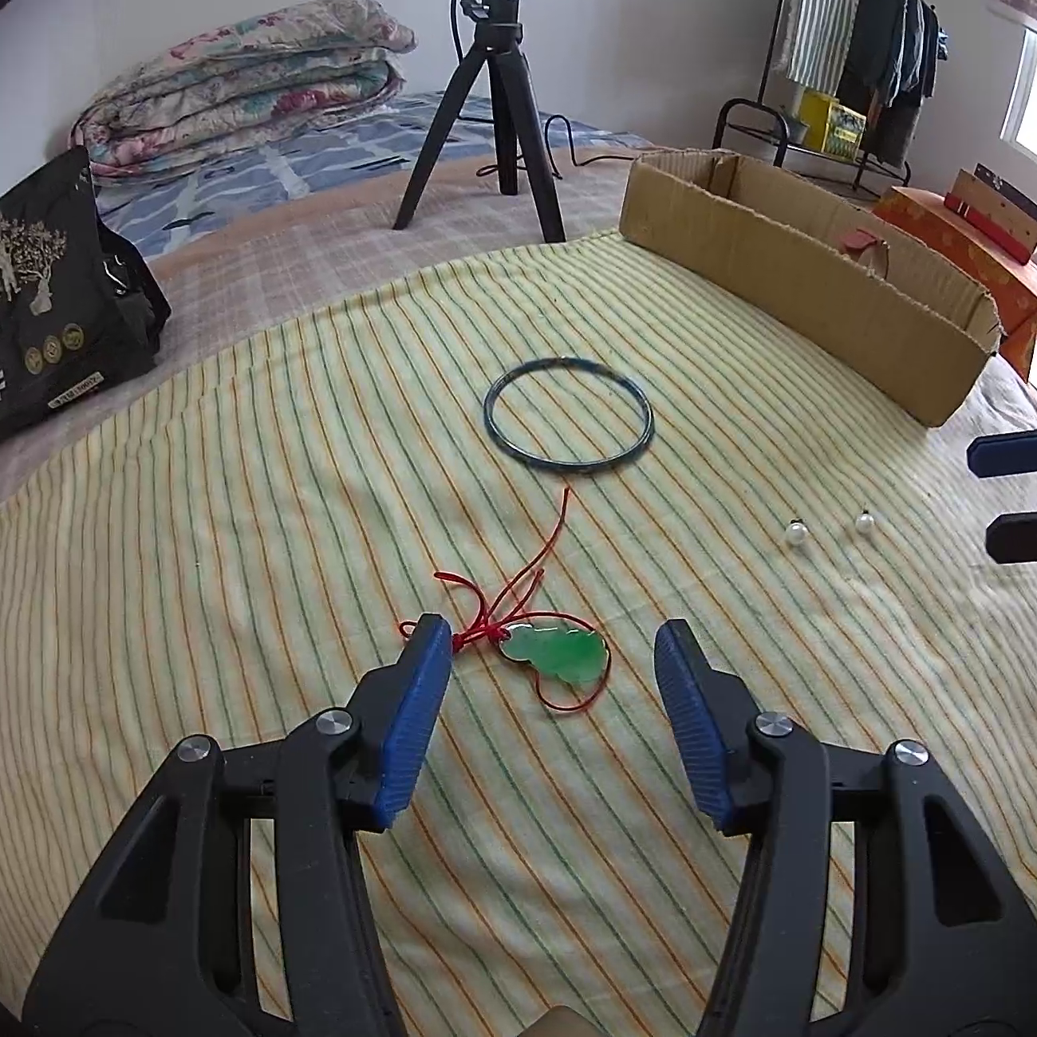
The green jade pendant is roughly 0.6 inches across.
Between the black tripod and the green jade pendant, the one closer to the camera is the green jade pendant.
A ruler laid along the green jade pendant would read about 1.2 inches.
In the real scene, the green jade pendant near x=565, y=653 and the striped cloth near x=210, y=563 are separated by 5.0 inches, point to point.
